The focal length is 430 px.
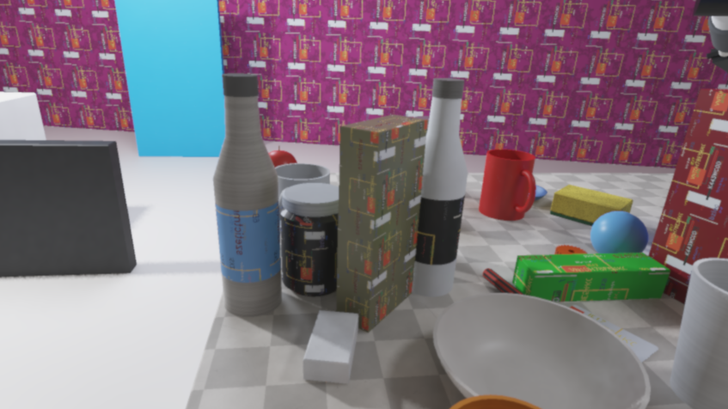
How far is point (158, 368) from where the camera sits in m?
1.296

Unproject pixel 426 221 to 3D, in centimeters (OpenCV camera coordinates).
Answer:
(6.5, 1.7, 45.3)

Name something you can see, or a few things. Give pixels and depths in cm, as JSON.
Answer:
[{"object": "box", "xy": [590, 277], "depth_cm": 47.5}, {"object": "bowl", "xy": [541, 358], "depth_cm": 38.7}, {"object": "mug", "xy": [507, 185], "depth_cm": 68.1}]

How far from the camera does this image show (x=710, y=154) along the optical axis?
17.73 inches

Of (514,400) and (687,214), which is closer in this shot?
(514,400)

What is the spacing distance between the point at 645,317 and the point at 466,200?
36.5 cm

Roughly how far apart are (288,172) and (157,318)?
115.0 centimetres

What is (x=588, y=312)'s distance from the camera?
1.527 feet

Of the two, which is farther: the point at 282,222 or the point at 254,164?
the point at 282,222

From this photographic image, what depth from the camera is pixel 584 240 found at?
25.32 inches

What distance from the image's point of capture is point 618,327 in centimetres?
44.2

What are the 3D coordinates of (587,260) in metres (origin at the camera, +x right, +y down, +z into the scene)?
(0.256, 0.065, 0.498)

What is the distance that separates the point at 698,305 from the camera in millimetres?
328

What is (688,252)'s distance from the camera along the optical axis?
479 millimetres

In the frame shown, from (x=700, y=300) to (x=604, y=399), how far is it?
104 mm

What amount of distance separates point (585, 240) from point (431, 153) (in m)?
0.349

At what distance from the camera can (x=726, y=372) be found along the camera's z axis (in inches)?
12.57

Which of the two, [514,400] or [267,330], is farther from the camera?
[267,330]
